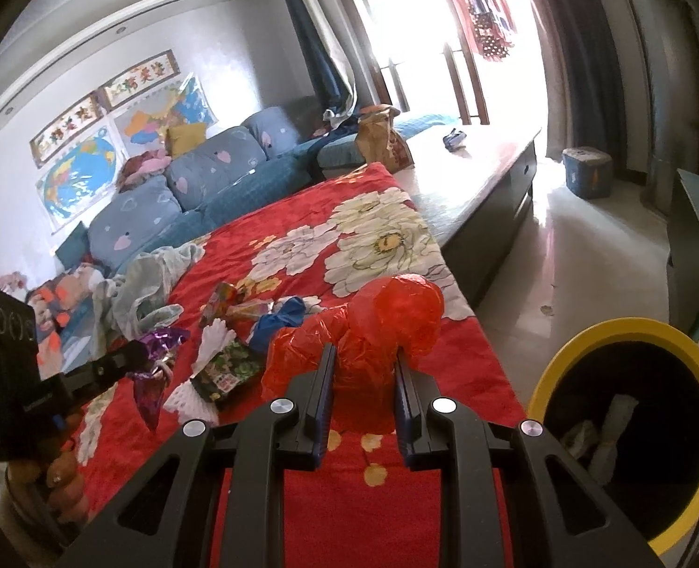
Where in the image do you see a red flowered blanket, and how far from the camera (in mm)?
(312,211), 583 mm

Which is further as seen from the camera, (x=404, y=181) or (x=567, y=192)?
(x=567, y=192)

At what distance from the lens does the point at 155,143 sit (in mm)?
2174

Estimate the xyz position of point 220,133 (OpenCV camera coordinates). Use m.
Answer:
(-1.330, -1.528, 2.443)

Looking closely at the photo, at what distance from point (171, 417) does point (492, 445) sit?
334 mm

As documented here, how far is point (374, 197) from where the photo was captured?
519 millimetres

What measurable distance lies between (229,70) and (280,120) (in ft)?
3.090

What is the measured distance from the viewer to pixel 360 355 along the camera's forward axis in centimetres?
10.2

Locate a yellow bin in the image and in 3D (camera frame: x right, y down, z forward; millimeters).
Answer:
(569, 356), at (225, 75, 225)

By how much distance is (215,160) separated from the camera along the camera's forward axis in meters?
2.347

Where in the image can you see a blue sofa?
(210, 174)

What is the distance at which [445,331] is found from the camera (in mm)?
239

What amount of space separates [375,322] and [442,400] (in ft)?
0.133

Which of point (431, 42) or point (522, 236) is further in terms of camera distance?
point (431, 42)

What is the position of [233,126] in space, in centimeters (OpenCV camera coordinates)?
(-125.5, -168.2, 257.4)

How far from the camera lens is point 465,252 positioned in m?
0.718

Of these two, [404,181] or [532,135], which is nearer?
[404,181]

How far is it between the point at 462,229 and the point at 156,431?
715 mm

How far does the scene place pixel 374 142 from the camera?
1002mm

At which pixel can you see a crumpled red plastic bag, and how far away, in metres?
(382,323), 0.106 metres

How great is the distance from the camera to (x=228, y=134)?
244.7 cm
